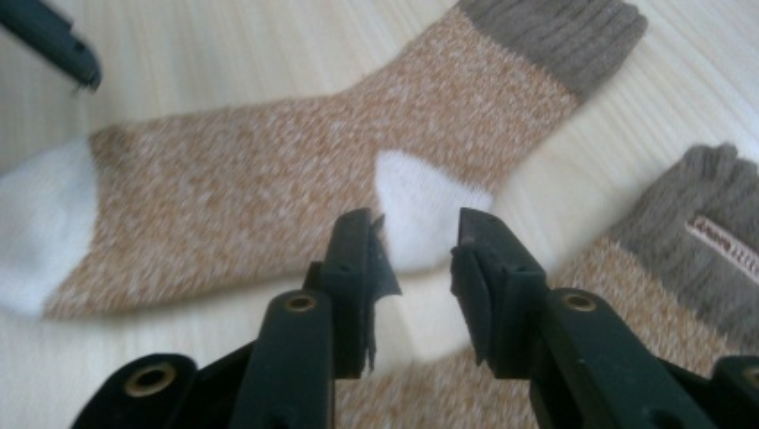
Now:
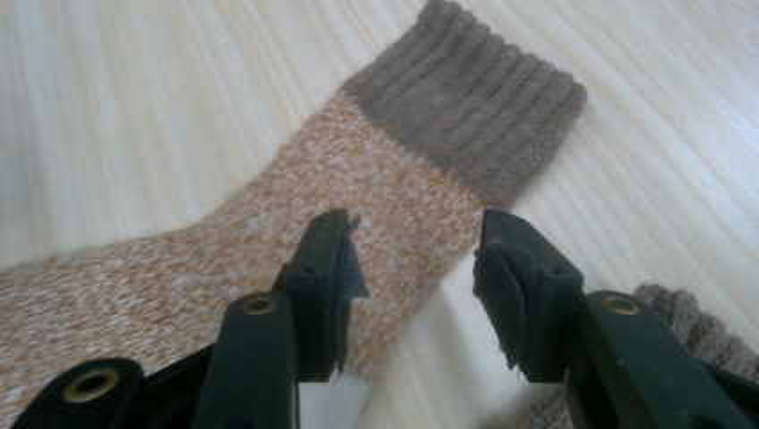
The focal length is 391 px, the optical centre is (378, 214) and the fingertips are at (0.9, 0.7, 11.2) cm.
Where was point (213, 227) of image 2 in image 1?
[358, 93]
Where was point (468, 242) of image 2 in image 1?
[556, 120]
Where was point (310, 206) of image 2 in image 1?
[436, 83]
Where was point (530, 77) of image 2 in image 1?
[606, 5]
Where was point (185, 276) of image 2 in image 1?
[340, 122]
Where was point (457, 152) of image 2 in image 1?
[550, 53]
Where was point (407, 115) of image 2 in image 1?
[509, 27]
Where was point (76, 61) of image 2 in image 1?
out of view
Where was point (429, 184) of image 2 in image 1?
[527, 76]
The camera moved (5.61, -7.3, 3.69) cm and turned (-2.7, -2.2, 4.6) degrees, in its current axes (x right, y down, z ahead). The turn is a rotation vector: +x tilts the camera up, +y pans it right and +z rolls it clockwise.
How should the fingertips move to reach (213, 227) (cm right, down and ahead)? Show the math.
In image 1: (358, 93)
Lens distortion: small
With the camera's turn undone = (358, 93) rotated by (2.7, 2.2, -4.6) degrees = (362, 74)
Parallax in y = 74 - 227 = -153 px
Pixels from centre = 74 - 214 = -140 px
Depth = (focal length * move down - pixels from centre * move ahead) / parallax = (391 * (-7.3) - (-140) * 3.69) / (-153) = (-2854.3 - (-516.6)) / (-153) = -2337.7 / (-153) = 15.3 cm
Right of the camera = (x - centre x) * depth / focal length = (213 - 378) * 15.3 / 391 = -6.5 cm
Down from the camera = (y - centre y) * depth / focal length = (227 - 214) * 15.3 / 391 = 0.5 cm
Offset = (right, down, depth) - fingertips = (-6.5, 0.5, 15.3) - (0.9, 0.7, 11.2) = (-7.4, -0.2, 4.1) cm
Is that point where the fingertips would close? no
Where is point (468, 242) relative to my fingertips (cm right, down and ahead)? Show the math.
In image 1: (556, 120)
Lens distortion: small
With the camera's turn undone = (556, 120) rotated by (2.7, 2.2, -4.6) degrees = (568, 83)
Parallax in y = 83 - 242 = -159 px
Pixels from centre = 83 - 214 = -131 px
Depth = (focal length * move down - pixels from centre * move ahead) / parallax = (391 * (-7.3) - (-131) * 3.69) / (-159) = (-2854.3 - (-483.39)) / (-159) = -2370.91 / (-159) = 14.9 cm
Right of the camera = (x - centre x) * depth / focal length = (468 - 378) * 14.9 / 391 = 3.4 cm
Down from the camera = (y - centre y) * depth / focal length = (242 - 214) * 14.9 / 391 = 1.1 cm
Offset = (right, down, depth) - fingertips = (3.4, 1.1, 14.9) - (0.9, 0.7, 11.2) = (2.5, 0.4, 3.7) cm
Is that point where the fingertips would close? no
